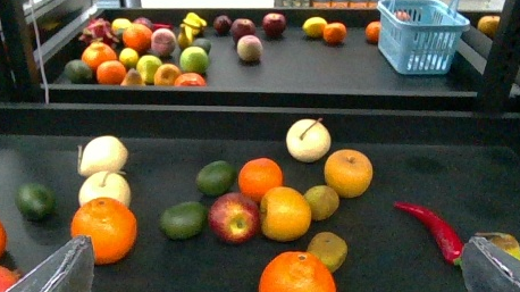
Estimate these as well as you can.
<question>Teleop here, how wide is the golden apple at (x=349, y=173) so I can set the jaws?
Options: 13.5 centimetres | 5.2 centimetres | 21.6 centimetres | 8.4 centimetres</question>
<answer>8.4 centimetres</answer>
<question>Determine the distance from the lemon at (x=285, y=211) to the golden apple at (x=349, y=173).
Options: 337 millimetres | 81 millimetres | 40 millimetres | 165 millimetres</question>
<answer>165 millimetres</answer>
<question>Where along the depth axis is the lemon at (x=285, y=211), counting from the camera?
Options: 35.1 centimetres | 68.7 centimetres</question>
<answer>68.7 centimetres</answer>
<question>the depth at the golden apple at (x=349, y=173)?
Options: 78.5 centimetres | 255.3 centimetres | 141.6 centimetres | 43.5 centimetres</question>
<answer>78.5 centimetres</answer>
